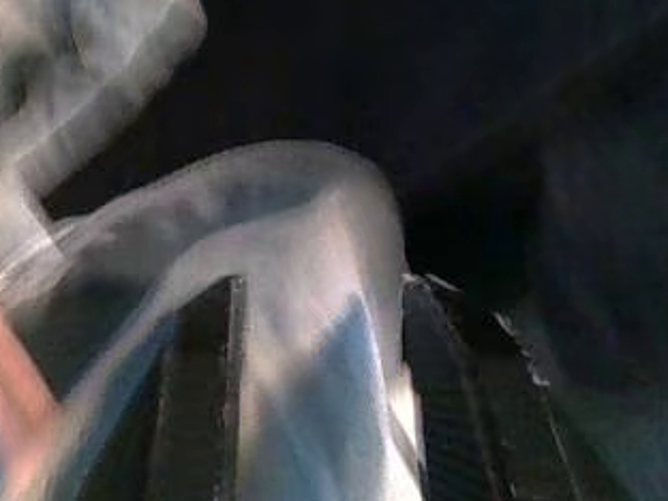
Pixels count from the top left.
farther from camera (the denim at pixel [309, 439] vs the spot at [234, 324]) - the denim at pixel [309, 439]
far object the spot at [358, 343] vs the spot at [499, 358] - the spot at [358, 343]
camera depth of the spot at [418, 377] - 10.2 centimetres
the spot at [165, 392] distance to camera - 8.7 centimetres
